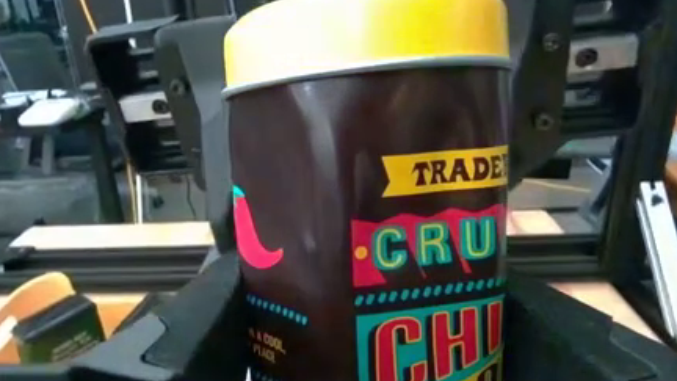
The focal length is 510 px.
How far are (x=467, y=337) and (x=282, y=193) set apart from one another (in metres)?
0.035

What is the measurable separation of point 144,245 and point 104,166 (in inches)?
68.46

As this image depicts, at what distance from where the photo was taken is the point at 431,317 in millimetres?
75

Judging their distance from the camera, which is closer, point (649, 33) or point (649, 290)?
point (649, 33)

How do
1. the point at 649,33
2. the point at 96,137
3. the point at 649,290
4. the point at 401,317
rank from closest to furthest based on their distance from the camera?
1. the point at 401,317
2. the point at 649,33
3. the point at 649,290
4. the point at 96,137

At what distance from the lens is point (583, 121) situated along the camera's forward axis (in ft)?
0.568

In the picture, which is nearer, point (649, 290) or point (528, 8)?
point (528, 8)

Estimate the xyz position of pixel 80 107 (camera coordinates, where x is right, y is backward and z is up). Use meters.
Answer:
(-0.972, -1.835, 0.313)

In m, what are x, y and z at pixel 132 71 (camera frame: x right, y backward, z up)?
(-0.075, -0.180, 0.043)

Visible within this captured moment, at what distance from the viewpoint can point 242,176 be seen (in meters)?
0.085

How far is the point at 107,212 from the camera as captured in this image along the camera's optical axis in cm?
223.8

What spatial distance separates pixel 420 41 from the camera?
0.234 ft

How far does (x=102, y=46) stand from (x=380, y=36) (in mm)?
138

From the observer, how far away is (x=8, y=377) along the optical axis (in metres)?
0.034

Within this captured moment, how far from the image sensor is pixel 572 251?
577 mm

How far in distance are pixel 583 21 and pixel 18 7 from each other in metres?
3.589

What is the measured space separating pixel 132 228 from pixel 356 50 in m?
0.694

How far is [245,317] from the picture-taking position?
9.0 centimetres

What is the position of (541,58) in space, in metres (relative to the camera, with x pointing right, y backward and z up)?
(0.058, -0.151, 0.038)

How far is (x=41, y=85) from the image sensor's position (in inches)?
104.28

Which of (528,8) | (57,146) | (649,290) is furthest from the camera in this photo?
(57,146)

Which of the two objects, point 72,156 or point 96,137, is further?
point 72,156
